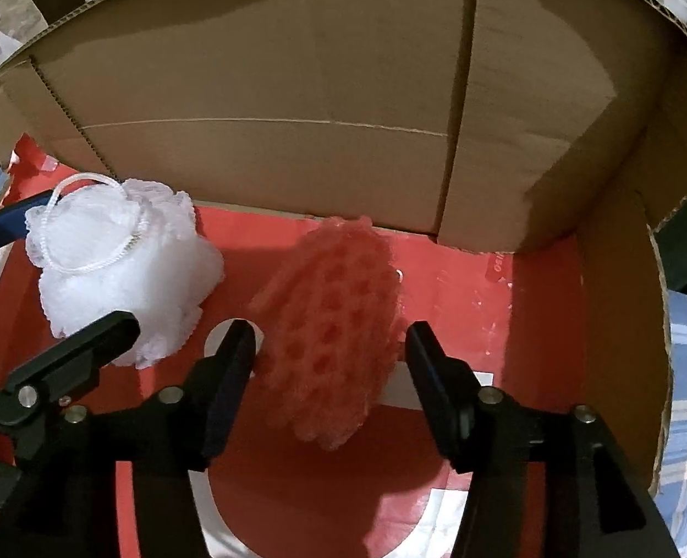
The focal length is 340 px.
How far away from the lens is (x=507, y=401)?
0.080 metres

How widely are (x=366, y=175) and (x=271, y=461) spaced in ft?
0.438

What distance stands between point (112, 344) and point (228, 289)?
80 millimetres

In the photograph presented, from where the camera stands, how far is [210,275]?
16.3 cm

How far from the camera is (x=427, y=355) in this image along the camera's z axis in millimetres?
104

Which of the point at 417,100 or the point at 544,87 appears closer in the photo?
the point at 544,87

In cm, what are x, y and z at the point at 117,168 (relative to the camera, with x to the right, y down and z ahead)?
(-14.8, -6.9, 17.8)

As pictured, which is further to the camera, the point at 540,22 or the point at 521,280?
the point at 521,280

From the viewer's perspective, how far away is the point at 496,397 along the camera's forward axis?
82mm

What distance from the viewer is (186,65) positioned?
0.099m

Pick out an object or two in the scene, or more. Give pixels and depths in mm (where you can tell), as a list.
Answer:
- pink bumpy sponge [331, 331]
- box [621, 331]
- pouf [121, 264]: 127 mm

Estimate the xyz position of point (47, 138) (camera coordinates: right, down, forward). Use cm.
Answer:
(-21.3, -9.3, 15.7)

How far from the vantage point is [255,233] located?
7.23 inches

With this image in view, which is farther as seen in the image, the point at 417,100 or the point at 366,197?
the point at 366,197

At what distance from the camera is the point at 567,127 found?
3.35 inches

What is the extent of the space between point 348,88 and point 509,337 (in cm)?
12.9

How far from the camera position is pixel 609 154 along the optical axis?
8.6cm

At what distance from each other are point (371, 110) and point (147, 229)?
110 mm
